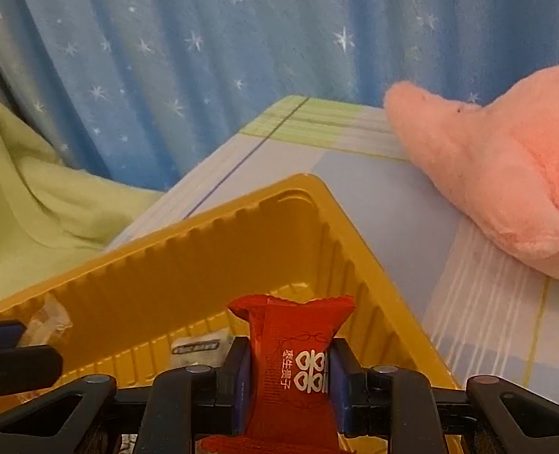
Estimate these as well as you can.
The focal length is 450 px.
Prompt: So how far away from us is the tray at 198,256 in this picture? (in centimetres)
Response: 28.8 cm

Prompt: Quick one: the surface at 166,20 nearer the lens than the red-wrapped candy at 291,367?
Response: nope

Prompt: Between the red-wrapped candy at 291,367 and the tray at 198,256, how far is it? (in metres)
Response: 0.170 m

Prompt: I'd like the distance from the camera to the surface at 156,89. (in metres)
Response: 0.723 m

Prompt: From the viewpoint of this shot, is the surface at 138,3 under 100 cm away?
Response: yep

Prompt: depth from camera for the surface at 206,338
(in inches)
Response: 9.8 in

